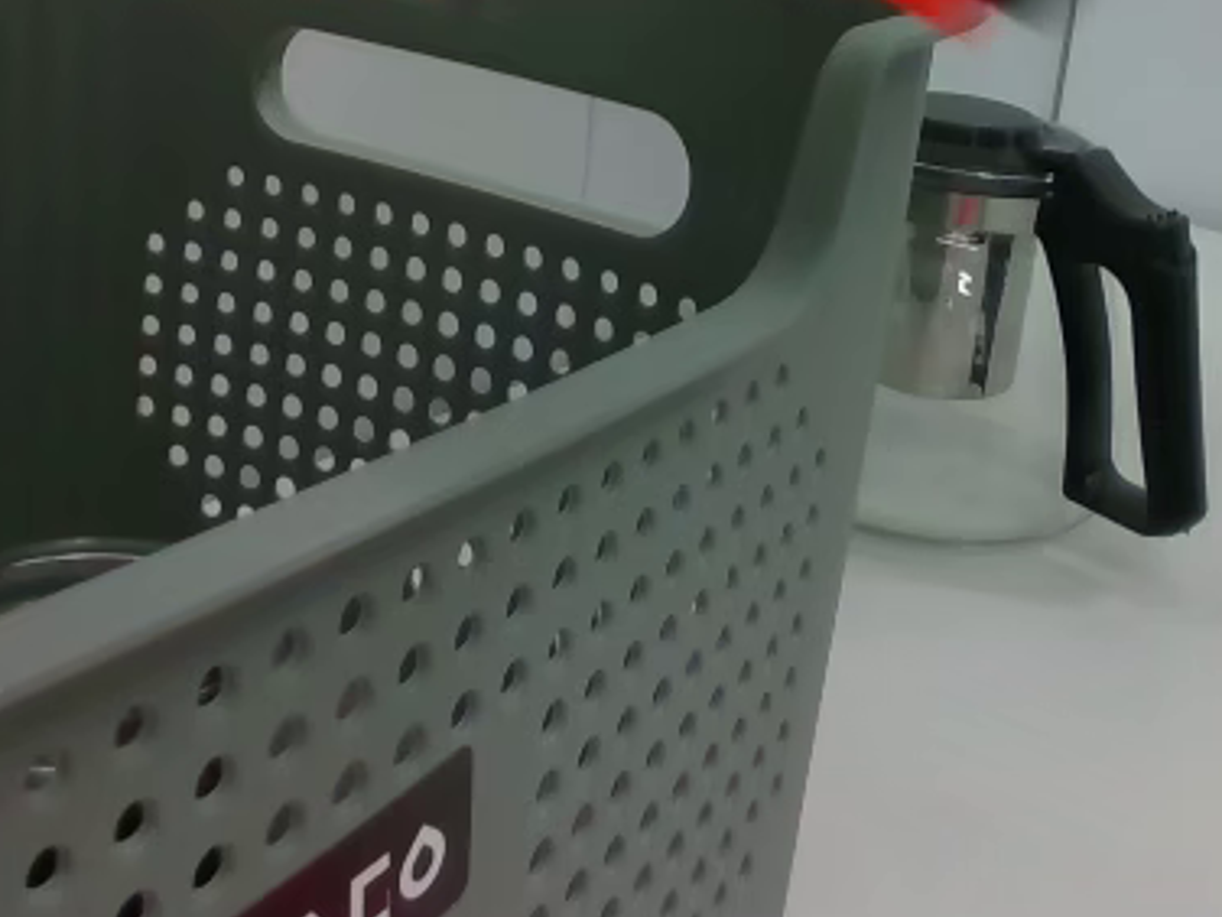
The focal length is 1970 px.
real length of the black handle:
10.9 cm
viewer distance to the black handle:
55.1 cm
